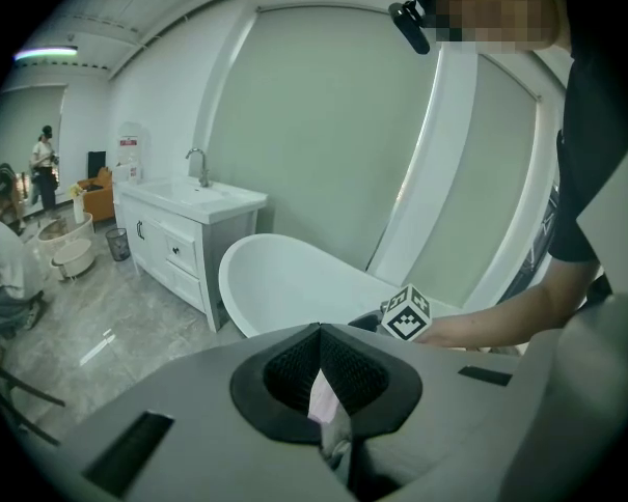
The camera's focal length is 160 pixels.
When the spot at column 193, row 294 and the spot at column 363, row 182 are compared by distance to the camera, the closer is the spot at column 193, row 294.
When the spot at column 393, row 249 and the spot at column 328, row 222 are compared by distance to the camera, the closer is the spot at column 393, row 249.
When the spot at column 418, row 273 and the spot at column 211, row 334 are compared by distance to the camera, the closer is the spot at column 211, row 334.
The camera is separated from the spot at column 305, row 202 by 43.5 inches.
